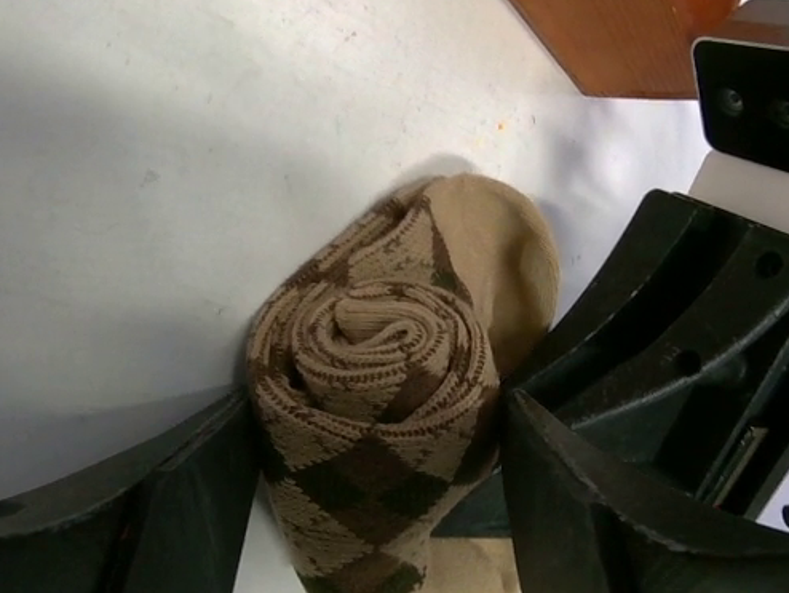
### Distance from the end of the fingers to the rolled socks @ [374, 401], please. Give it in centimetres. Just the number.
1.4

